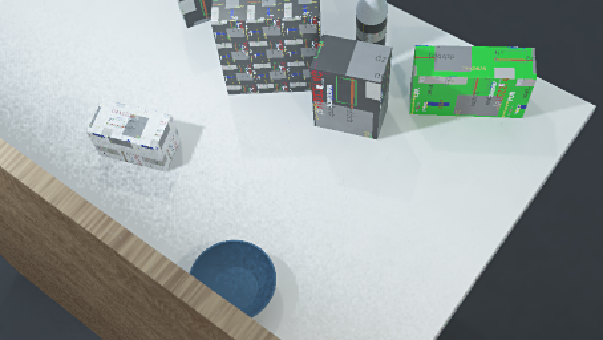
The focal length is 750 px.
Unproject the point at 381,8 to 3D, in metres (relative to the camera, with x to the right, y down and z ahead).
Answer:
(0.127, -0.256, 1.226)

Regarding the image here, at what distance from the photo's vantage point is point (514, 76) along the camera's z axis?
1157 millimetres

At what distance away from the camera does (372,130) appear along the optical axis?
1.219m

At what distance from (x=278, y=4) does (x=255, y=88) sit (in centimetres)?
17.9

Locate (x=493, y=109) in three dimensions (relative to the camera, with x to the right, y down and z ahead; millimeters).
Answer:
(305, -95, 1228)

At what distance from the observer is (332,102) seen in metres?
1.184

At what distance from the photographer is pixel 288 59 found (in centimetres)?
121.8

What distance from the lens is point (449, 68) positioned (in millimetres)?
1171

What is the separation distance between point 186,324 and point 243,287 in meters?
0.466

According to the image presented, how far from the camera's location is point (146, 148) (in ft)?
3.855

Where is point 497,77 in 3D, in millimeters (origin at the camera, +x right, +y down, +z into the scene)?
(292, -137, 1157)

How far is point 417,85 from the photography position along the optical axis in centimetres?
119.0

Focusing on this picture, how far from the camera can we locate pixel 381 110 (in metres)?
1.199

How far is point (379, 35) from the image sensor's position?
1.270 meters
